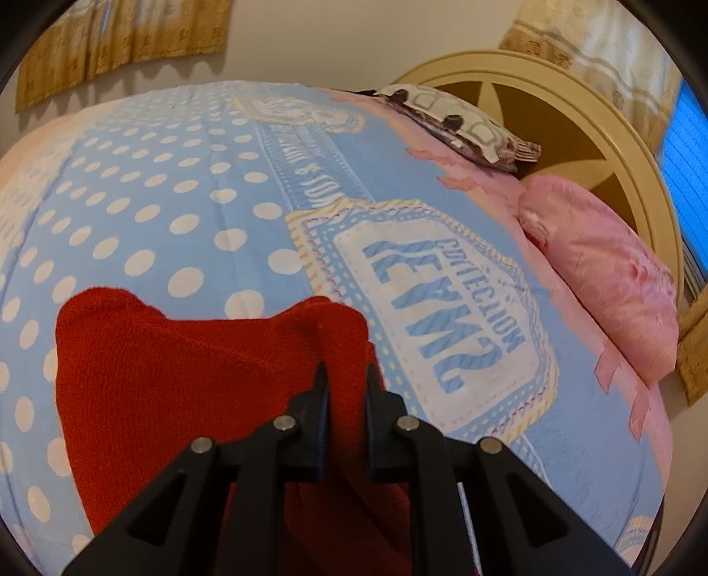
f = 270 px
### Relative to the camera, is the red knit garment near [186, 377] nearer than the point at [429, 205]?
yep

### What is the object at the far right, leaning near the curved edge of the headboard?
A pink pillow

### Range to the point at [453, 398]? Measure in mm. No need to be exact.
198

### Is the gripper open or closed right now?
The gripper looks nearly closed, with its fingers close together and a fold of red fabric between them.

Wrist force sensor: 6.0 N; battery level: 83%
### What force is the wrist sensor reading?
The wrist force sensor reads 6.0 N.

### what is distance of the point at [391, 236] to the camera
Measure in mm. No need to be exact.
293

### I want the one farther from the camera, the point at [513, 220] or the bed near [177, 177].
point at [513, 220]

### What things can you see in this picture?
I can see a bed with a patterned sheet, a red garment, two pillows, curtains and a black gripper.

